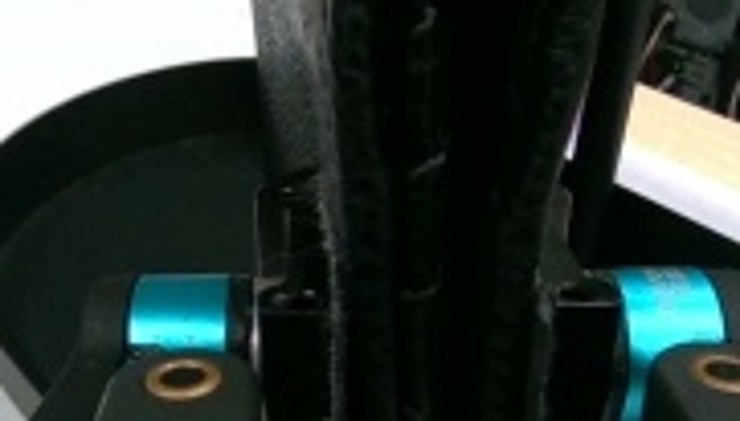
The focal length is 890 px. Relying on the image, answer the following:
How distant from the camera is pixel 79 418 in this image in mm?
79

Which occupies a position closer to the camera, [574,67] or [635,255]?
[574,67]

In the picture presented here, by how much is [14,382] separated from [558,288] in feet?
0.52

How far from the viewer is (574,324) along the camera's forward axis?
0.08 m

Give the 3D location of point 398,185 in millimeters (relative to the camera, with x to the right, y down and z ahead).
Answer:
(2, -2, 77)

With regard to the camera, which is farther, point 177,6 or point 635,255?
point 177,6

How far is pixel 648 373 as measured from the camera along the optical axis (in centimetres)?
7.8

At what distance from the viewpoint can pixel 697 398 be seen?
0.235 feet

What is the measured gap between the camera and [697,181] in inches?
12.81

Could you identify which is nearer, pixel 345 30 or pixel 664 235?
pixel 345 30

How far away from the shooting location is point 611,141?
22.6 cm

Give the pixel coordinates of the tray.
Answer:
[83, 214]

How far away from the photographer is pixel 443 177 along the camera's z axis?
3.08 inches

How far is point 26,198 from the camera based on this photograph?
0.28 meters

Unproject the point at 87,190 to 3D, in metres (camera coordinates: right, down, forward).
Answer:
(-0.095, -0.007, 0.296)

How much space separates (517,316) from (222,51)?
327 mm

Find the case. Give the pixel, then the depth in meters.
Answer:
[419,112], 0.074 meters

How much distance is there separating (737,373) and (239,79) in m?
0.25

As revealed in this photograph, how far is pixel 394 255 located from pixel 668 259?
0.583 ft
